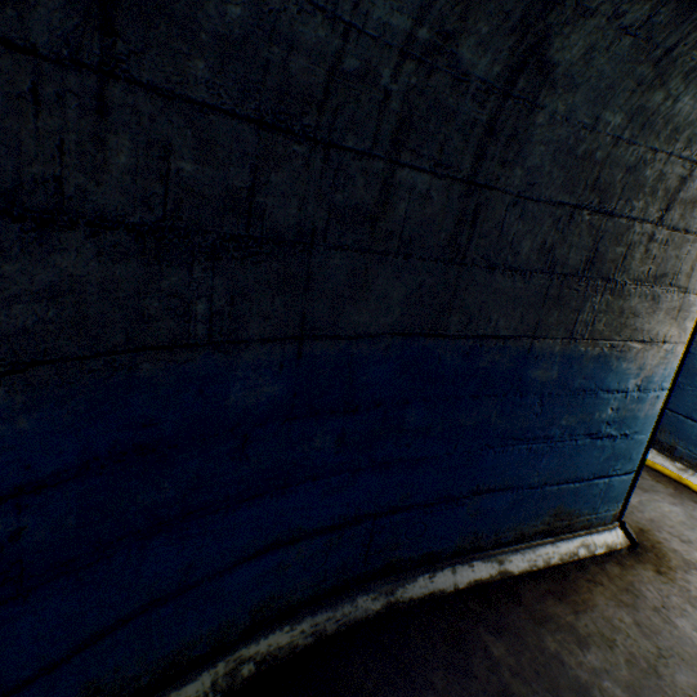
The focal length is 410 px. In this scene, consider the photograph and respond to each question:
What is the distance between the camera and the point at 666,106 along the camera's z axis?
70.1 inches

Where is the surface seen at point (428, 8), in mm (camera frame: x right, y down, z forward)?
(241, -1028, 1214)

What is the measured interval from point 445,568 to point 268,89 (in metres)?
2.61

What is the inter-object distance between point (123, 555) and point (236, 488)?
1.34 feet

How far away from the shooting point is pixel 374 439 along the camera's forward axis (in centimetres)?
196

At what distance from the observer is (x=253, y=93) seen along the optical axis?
1.11 metres

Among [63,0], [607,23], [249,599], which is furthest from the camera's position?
[249,599]

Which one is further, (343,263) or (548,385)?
(548,385)

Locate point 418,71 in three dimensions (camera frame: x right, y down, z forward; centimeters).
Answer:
(23, -92, 134)

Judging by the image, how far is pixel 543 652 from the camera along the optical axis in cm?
228

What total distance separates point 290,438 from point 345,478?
41cm

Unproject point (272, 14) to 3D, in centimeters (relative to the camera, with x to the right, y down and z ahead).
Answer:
(-20, -86, 103)

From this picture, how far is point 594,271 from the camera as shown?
221 centimetres

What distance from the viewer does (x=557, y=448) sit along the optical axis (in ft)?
8.54

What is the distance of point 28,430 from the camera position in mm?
1020

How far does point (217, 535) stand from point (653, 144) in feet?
8.47

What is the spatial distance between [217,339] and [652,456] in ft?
16.8

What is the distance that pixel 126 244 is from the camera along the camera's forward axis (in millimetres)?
1055

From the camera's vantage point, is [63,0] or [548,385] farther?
[548,385]

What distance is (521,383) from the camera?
2.28 meters

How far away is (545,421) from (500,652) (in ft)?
4.08

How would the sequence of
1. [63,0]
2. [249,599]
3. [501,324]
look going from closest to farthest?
[63,0]
[249,599]
[501,324]
